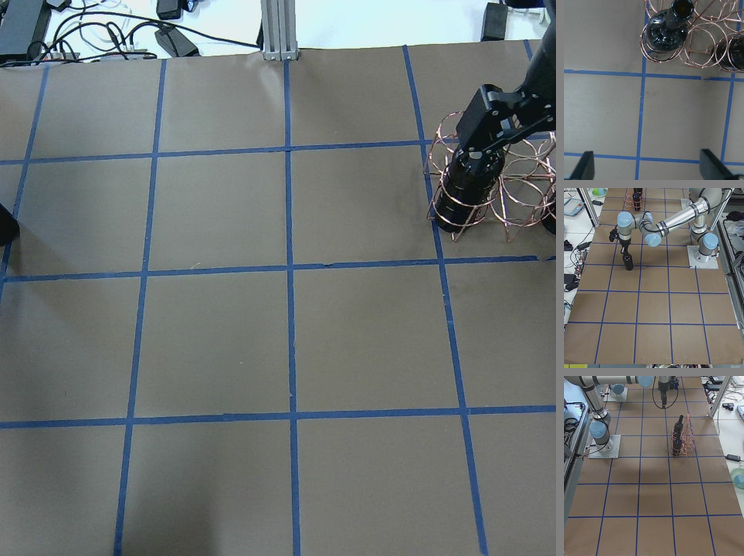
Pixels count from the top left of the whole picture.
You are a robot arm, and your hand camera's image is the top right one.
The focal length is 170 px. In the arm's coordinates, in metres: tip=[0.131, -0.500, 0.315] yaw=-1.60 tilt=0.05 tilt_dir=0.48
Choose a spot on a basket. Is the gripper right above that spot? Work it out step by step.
Basket: at (703, 45)
Where the gripper would land: (640, 103)
Offset right in the image ≈ 0.167 m
Offset up in the image ≈ 0.151 m
Image right, in the arm's axes = (cos(yaw), sin(yaw)) = (cos(-1.60), sin(-1.60)) = (-0.029, -1.000)
Image up, in the arm's axes = (-sin(yaw), cos(yaw)) = (1.000, -0.029)
Move = offset right · image right + offset up · image up = 0.167 · (-0.029, -1.000) + 0.151 · (1.000, -0.029) = (0.146, -0.171) m
New position = tip + move = (0.131, -0.500) + (0.146, -0.171) = (0.277, -0.671) m
Length of the move = √(0.146² + (-0.171)²) = 0.225 m
Lined up (within 0.02 m)? 0.225 ≥ 0.02, so no
